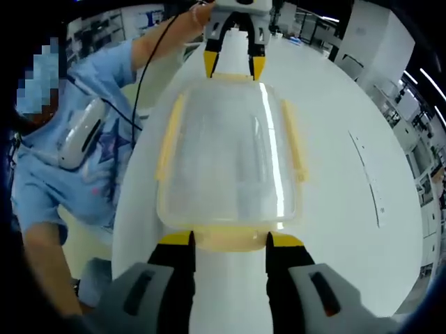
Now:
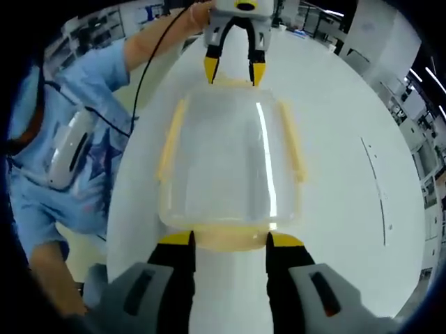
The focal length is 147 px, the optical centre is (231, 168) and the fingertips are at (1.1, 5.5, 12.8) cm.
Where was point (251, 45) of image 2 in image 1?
[250, 41]
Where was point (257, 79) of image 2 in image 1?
[257, 73]
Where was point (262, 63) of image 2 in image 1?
[262, 57]
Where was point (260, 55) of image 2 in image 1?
[260, 49]
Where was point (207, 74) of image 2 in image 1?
[206, 67]
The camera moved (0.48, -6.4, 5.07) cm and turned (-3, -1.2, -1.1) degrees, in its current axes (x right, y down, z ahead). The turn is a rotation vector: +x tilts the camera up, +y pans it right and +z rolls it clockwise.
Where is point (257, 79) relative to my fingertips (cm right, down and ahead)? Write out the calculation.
Match in image 1: (257, 73)
Lens distortion: too large to triangulate
Depth ≈ 19.4 cm
Right of the camera ≈ 4.0 cm
Down from the camera ≈ -13.8 cm
Offset = (right, down, depth) - fingertips = (4.0, -13.8, 19.4) - (1.1, 5.5, 12.8) = (2.9, -19.3, 6.6) cm
Between the fingers? no
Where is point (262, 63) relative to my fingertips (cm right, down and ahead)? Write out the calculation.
Match in image 1: (262, 57)
Lens distortion: too large to triangulate
Depth ≈ 17.8 cm
Right of the camera ≈ 4.7 cm
Down from the camera ≈ -16.1 cm
Offset = (right, down, depth) - fingertips = (4.7, -16.1, 17.8) - (1.1, 5.5, 12.8) = (3.6, -21.6, 5.0) cm
Between the fingers? no
